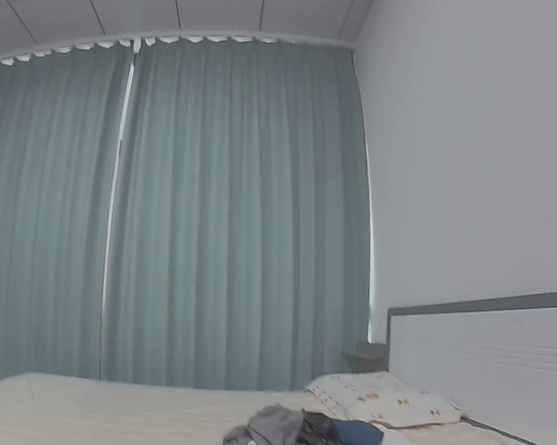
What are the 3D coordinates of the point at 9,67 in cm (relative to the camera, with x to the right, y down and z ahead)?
(-219.1, -149.3, 224.1)

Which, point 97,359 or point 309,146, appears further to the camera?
point 309,146

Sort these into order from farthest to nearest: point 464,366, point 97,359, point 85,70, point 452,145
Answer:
point 85,70, point 97,359, point 452,145, point 464,366

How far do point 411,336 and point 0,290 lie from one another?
2.537 metres

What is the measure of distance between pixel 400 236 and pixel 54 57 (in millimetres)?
2916

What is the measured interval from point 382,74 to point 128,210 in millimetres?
1853

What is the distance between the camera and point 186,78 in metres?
2.366

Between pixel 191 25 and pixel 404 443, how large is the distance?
283.2 centimetres

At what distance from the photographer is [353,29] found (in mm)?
2475

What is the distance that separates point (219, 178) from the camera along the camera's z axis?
2164 millimetres

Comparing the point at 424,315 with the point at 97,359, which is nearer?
the point at 424,315

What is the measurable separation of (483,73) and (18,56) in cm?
327.6

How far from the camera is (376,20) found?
7.156 ft

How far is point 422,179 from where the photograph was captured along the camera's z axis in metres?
1.659

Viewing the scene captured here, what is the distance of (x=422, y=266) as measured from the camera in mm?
1585

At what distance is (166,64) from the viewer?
2380mm

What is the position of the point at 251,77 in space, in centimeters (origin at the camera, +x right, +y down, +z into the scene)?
(-16.8, -107.6, 244.2)

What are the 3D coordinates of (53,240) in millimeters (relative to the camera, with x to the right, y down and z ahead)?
(-1461, 54, 1874)

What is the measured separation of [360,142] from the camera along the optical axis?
2396 millimetres

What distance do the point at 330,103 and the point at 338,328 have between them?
1.575m

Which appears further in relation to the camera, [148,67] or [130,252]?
[148,67]

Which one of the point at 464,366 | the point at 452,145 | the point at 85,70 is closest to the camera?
the point at 464,366

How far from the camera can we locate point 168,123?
223.1cm
